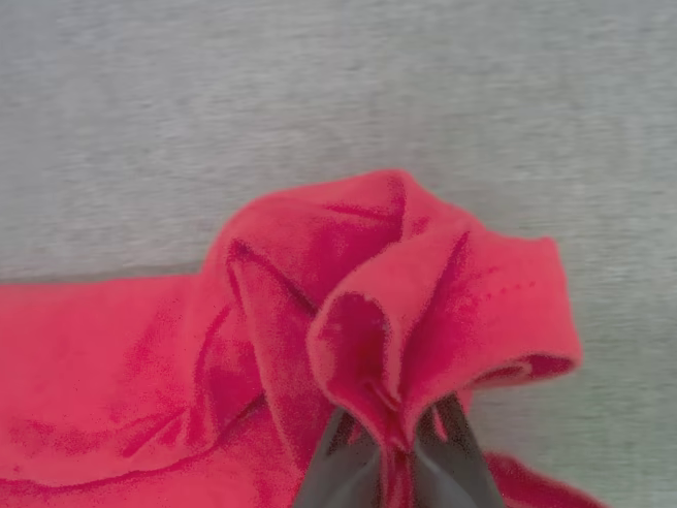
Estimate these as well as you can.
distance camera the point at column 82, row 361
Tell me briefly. From the lens, the point at column 82, row 361 is about 158 mm away.
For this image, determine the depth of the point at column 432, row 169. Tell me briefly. The point at column 432, row 169 sits 162 mm from the camera.
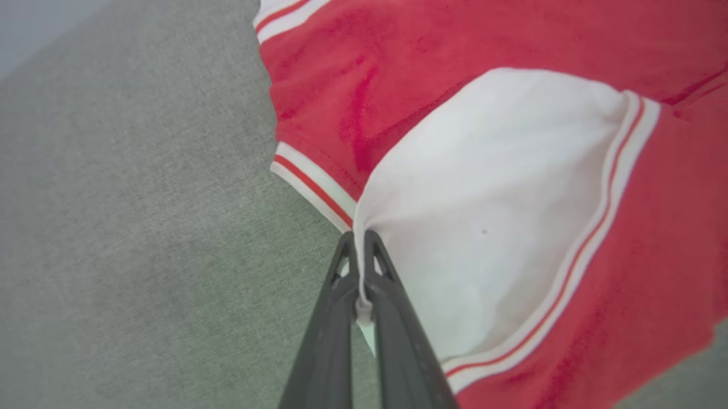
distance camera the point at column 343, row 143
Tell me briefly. From the lens, the point at column 343, row 143 is about 153 mm away.
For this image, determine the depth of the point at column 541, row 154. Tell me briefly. The point at column 541, row 154 sits 141 mm from the camera.
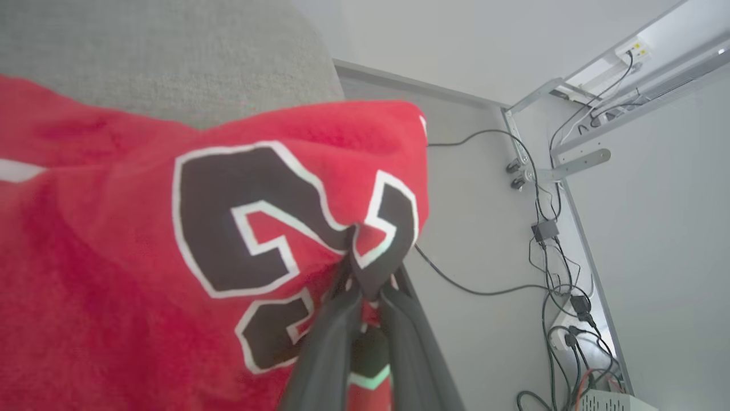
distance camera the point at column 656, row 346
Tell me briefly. From the lens, the point at column 656, row 346 is about 698 mm away.
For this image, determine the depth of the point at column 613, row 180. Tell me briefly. The point at column 613, row 180 sits 776 mm from the camera.
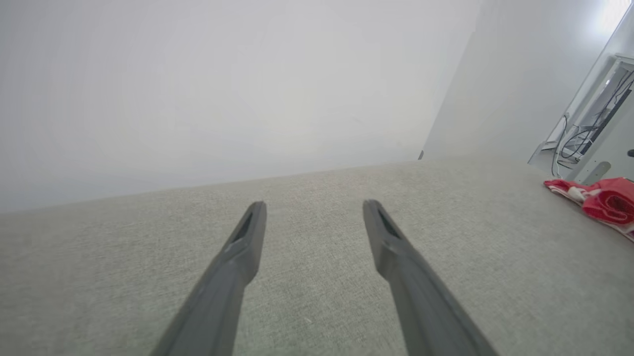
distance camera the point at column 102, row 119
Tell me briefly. From the lens, the point at column 102, row 119 is about 332 mm away.
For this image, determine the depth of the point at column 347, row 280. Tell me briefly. The point at column 347, row 280 sits 199 mm from the camera.
